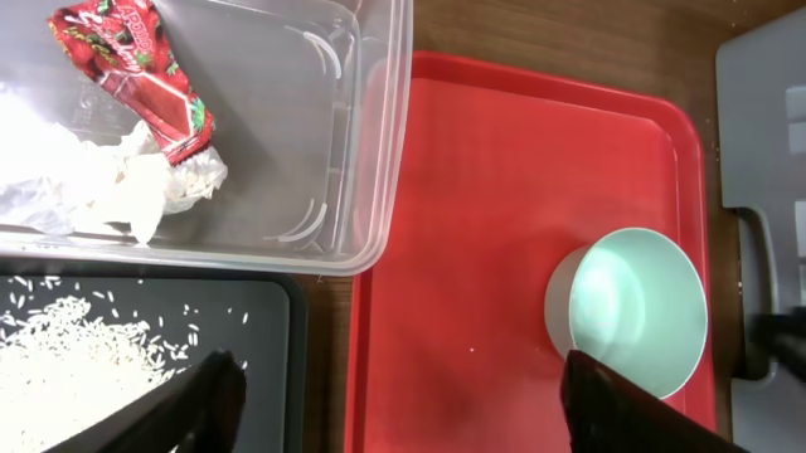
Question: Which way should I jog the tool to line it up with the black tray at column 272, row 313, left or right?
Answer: left

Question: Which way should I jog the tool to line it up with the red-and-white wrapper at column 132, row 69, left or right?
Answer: left

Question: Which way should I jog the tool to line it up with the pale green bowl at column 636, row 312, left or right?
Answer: right

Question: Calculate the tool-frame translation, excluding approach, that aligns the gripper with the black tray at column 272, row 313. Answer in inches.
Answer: 3.2 inches to the left / 3.6 inches down

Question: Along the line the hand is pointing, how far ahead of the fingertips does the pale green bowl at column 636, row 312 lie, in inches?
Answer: 7.7 inches

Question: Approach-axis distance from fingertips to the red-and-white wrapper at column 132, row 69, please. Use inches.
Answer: 6.8 inches

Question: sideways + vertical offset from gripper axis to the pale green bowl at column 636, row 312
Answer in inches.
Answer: 7.5 inches to the right / 5.3 inches down

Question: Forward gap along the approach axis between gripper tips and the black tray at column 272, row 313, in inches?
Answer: 5.4 inches

